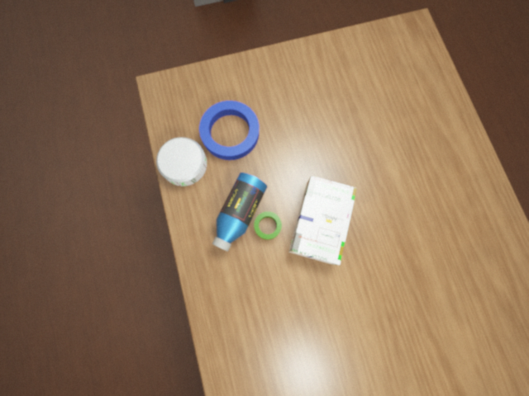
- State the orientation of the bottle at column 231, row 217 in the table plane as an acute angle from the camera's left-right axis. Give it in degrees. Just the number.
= 65
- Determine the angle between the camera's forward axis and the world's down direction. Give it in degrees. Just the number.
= 12
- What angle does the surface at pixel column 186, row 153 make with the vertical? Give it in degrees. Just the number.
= 90
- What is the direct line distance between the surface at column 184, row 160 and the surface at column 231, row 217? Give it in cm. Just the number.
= 14
